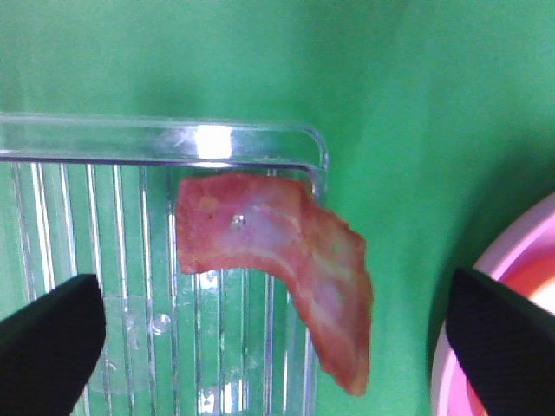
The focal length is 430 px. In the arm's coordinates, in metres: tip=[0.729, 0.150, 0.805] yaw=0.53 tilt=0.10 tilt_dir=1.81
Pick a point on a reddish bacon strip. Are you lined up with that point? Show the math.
Reddish bacon strip: pixel (239, 220)
Where the gripper would land: (268, 223)
Offset right in the image ≈ -0.013 m
Offset up in the image ≈ 0.000 m
Image right, in the arm's axes = (cos(yaw), sin(yaw)) = (cos(0.53), sin(0.53)) = (0.863, 0.506)
Image up, in the arm's axes = (-sin(yaw), cos(yaw)) = (-0.506, 0.863)
Move = offset right · image right + offset up · image up = -0.013 · (0.863, 0.506) + 0.000 · (-0.506, 0.863) = (-0.011, -0.007) m
Target = tip + move = (0.729, 0.150) + (-0.011, -0.007) = (0.718, 0.143) m
Length of the move = √((-0.011)² + (-0.007)²) = 0.013 m
Lined up (within 0.02 m)? 0.013 < 0.02, so yes
